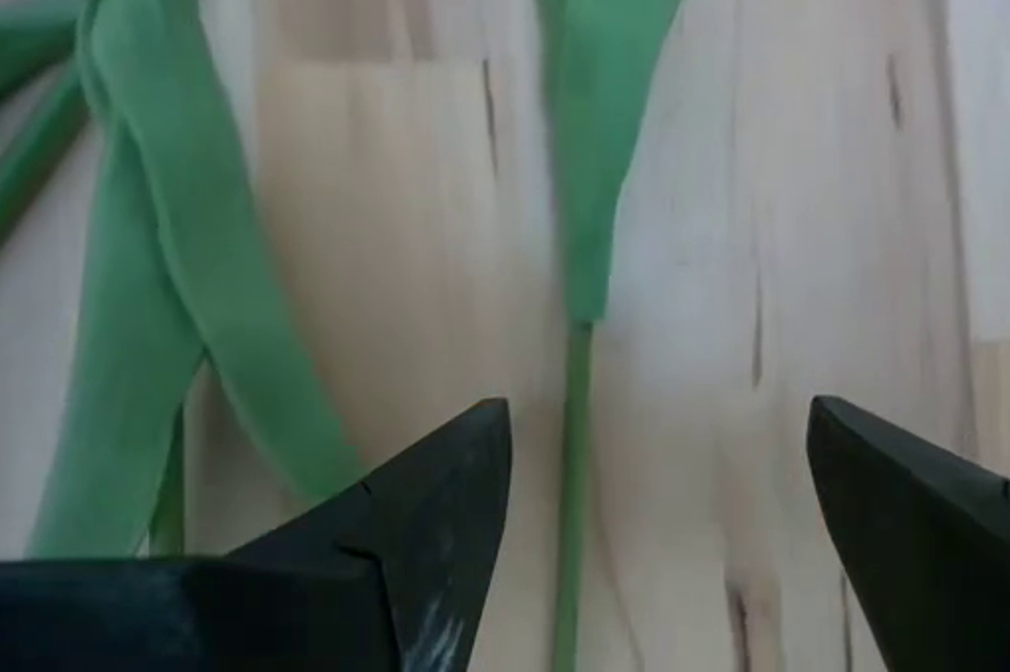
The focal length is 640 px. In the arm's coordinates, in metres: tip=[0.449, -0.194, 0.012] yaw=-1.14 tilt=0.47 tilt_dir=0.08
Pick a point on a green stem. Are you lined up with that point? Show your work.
Green stem: at (4, 193)
Going straight down, the gripper lands at: (652, 423)
Error right in the image ~ -0.106 m
Error up in the image ~ 0.037 m
Image right, in the arm's axes = (cos(yaw), sin(yaw)) = (cos(-1.14), sin(-1.14)) = (0.418, -0.909)
Image up, in the arm's axes = (-sin(yaw), cos(yaw)) = (0.909, 0.418)
Move = error right * image right + error up * image up = -0.106 * (0.418, -0.909) + 0.037 * (0.909, 0.418) = (-0.011, 0.112) m
Goal = tip + move = (0.449, -0.194) + (-0.011, 0.112) = (0.438, -0.082) m
Length of the move = sqrt((-0.011)**2 + 0.112**2) = 0.113 m
Lined up (within 0.02 m)? 0.113 >= 0.02, so no
